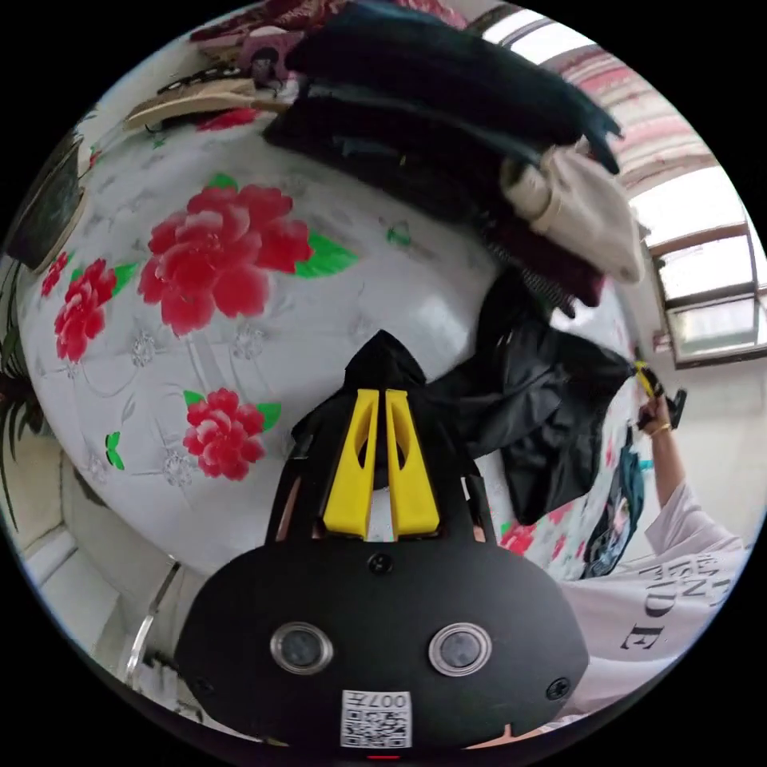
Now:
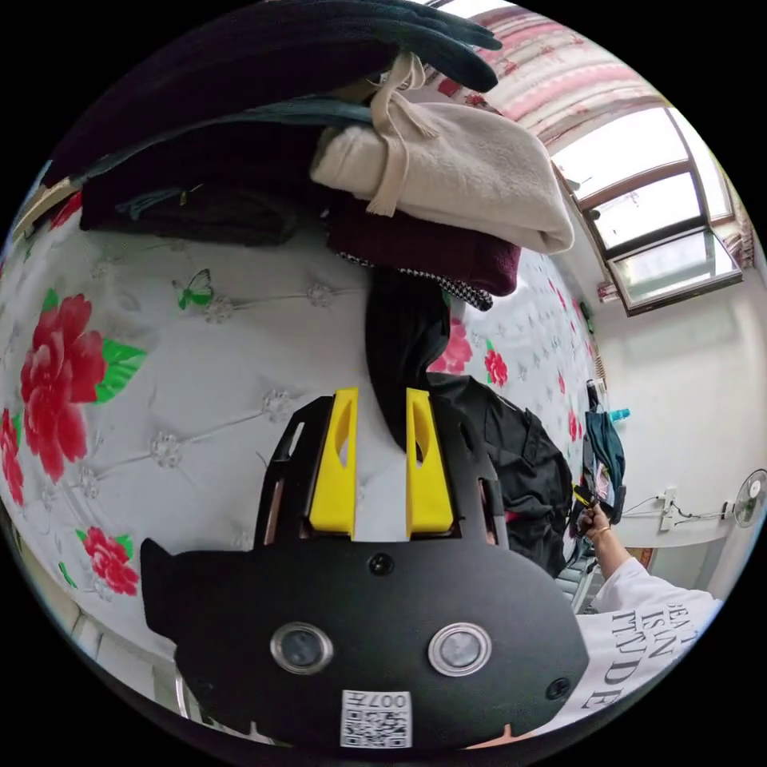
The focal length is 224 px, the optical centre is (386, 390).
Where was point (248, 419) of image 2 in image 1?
[430, 334]
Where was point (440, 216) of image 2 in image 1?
[567, 244]
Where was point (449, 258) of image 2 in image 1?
[564, 273]
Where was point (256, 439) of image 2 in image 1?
[432, 350]
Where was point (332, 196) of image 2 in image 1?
[502, 208]
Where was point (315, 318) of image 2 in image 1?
[474, 285]
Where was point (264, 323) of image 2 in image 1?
[445, 275]
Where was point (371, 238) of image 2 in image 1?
[520, 244]
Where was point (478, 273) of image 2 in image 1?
[579, 289]
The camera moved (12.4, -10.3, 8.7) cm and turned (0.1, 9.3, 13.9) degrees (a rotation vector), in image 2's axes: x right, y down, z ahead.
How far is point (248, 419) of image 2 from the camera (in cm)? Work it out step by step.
Match in image 1: (430, 334)
Lens distortion: too large to triangulate
Estimated depth ≈ 19.0 cm
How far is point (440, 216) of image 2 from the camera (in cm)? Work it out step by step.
Match in image 1: (567, 244)
Lens distortion: too large to triangulate
Estimated depth ≈ 19.4 cm
